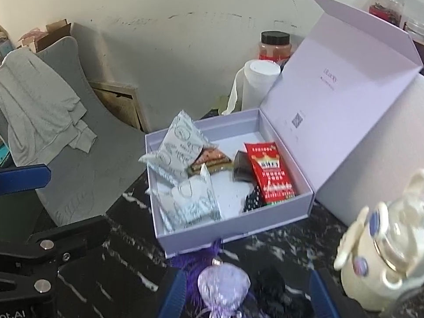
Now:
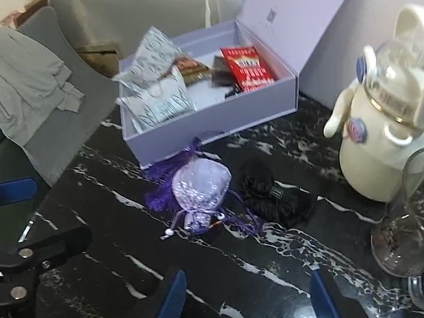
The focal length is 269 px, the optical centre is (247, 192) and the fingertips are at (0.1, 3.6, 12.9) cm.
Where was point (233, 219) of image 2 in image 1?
out of view
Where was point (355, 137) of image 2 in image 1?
[358, 272]
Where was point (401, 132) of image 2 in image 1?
[395, 277]
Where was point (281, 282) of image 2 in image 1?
out of view
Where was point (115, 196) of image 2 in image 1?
[140, 278]
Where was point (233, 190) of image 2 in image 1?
[250, 293]
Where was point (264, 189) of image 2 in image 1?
[276, 295]
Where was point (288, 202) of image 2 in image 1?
[296, 310]
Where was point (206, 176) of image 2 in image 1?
[230, 284]
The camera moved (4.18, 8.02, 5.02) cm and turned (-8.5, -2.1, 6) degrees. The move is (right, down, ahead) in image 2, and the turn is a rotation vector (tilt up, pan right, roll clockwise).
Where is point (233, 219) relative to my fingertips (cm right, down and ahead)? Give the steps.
Same point in image 1: out of view, so can't triangulate
Depth ≈ 28.4 cm
Right of the camera = (x - centre x) × depth / focal length = (233 - 247) × 28.4 / 269 = -1.5 cm
Down from the camera = (y - centre y) × depth / focal length = (219 - 192) × 28.4 / 269 = 2.9 cm
From the fingertips = (right, down, depth) - fingertips = (-1.5, 2.9, 28.4) - (0.1, 3.6, 12.9) = (-1.6, -0.7, 15.5) cm
Between the fingers? no
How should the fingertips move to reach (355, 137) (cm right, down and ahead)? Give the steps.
Same point in image 1: (358, 272)
Lens distortion: too large to triangulate
Depth ≈ 22.3 cm
Right of the camera ≈ 9.6 cm
Down from the camera ≈ -4.9 cm
From the fingertips = (right, down, depth) - fingertips = (9.6, -4.9, 22.3) - (0.1, 3.6, 12.9) = (9.5, -8.5, 9.4) cm
Between the fingers? no
